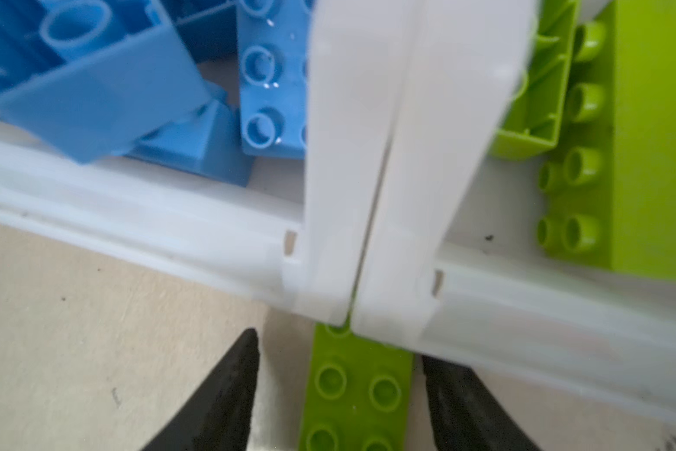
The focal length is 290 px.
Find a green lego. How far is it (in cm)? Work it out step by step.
Position in the image: (358, 386)
Edge pixels: (307, 386), (408, 398)
Span in pixels = √((408 − 307)² + (398 − 386)²) = 102 px
Actual span ≈ 3.1 cm
Distance = focal length × actual span / span in pixels = 290 × 3.1 / 102 = 8.8 cm
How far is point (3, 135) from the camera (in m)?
0.07
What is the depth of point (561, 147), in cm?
8.5
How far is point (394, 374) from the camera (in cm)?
8.8
